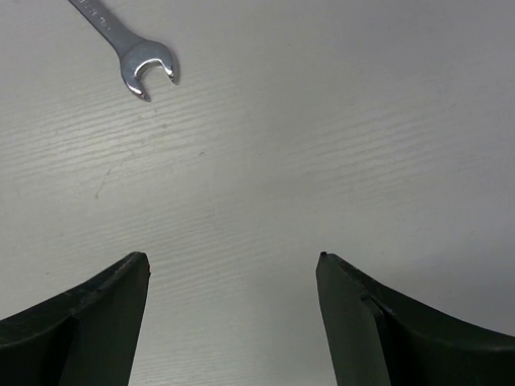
Q1. how far is the large silver wrench away from the gripper tips
Answer in a sentence.
A1. The gap between the jaw tips and the large silver wrench is about 159 mm.

